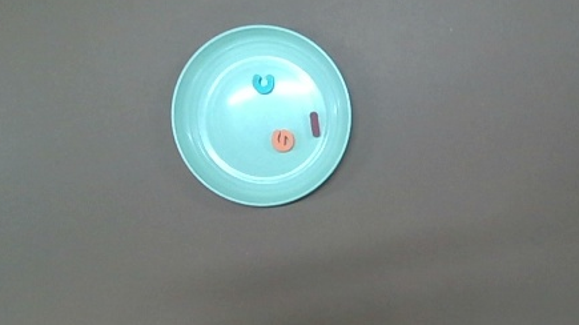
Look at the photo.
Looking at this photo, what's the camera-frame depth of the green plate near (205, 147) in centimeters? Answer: 58.4
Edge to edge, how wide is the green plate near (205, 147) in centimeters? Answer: 19.9
